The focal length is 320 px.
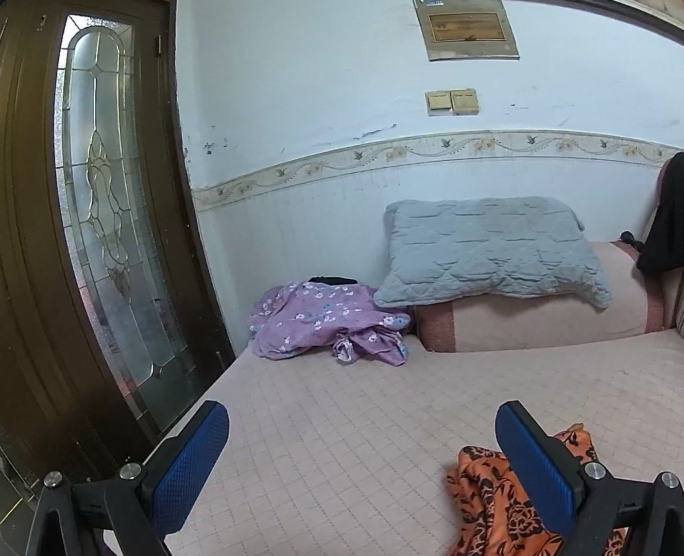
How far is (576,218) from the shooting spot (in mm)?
821

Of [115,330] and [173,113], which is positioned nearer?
[115,330]

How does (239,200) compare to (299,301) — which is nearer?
(299,301)

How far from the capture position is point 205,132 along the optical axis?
46.11 inches

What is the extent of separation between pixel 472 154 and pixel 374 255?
504mm

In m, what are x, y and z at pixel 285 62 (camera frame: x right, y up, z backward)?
(-0.231, 0.846, -1.019)

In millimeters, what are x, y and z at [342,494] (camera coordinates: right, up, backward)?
(-3, -314, -387)

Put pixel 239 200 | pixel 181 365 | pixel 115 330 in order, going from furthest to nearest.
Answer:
pixel 239 200, pixel 181 365, pixel 115 330

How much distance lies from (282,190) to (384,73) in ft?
1.900

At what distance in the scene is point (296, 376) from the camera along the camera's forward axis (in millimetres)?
742

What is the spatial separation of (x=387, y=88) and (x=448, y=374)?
93.9cm

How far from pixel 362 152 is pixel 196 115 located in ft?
2.523

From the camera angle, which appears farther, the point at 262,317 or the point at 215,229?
the point at 215,229

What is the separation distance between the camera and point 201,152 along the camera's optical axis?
1193 millimetres

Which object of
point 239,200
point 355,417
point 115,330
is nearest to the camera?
point 355,417

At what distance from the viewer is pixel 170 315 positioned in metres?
1.037

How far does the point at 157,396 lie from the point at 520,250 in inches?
46.88

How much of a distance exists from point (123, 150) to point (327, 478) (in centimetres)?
114.6

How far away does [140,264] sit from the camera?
926 mm

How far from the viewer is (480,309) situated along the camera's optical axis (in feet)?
2.519

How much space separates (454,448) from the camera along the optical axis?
44.0cm

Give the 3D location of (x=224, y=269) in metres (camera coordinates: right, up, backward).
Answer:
(-0.505, 0.045, -1.308)

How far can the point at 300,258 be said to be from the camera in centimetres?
122.4
